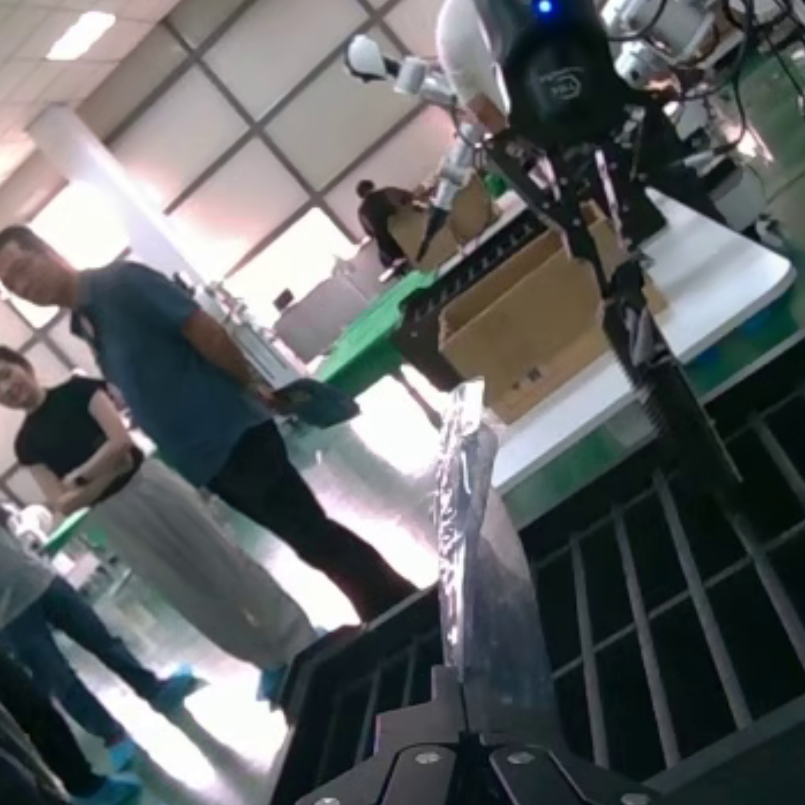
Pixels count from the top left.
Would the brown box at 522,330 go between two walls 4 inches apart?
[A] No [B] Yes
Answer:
A
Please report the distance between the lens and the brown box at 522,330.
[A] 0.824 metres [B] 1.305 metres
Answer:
B
